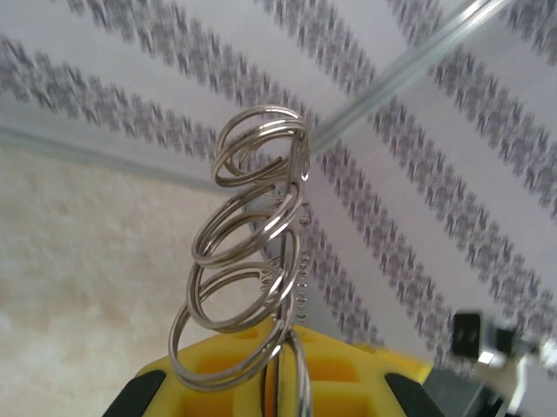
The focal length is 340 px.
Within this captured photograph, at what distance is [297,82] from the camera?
588 millimetres

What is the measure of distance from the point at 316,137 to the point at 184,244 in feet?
1.220

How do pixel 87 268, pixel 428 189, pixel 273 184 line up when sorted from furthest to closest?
pixel 428 189, pixel 87 268, pixel 273 184

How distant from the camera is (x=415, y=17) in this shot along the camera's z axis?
57.1 cm

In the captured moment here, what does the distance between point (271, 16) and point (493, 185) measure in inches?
17.35

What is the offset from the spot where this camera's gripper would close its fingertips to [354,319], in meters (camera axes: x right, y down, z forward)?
(0.158, 0.175, 0.567)

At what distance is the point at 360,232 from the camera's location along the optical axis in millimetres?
679

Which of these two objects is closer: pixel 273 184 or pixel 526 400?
pixel 273 184

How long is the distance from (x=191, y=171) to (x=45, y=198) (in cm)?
28.8

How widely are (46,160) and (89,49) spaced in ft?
0.487

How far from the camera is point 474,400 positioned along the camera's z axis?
0.215 m

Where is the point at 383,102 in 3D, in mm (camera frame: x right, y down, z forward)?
(222, -219, 683)

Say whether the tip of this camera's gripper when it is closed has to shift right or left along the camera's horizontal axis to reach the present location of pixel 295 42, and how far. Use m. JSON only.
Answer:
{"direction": "right", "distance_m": 0.033}

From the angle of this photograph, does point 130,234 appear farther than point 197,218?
No

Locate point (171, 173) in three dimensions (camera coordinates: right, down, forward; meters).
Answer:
(-0.182, -0.068, 0.614)

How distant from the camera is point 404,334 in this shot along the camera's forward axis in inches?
23.96

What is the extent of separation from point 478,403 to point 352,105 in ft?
1.934

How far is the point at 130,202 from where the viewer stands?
1.635ft

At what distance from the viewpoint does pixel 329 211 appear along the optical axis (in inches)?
28.37

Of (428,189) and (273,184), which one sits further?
(428,189)

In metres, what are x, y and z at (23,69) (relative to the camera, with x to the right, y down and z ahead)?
(-0.280, -0.159, 0.379)

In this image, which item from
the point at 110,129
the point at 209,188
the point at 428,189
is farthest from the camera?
the point at 209,188

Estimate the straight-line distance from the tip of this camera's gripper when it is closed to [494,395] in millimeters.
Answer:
211

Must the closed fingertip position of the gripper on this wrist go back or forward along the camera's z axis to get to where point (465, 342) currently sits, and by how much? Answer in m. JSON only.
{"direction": "forward", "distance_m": 0.190}

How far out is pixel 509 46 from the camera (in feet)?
1.874

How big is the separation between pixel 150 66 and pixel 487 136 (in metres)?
0.543

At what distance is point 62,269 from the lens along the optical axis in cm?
36.4
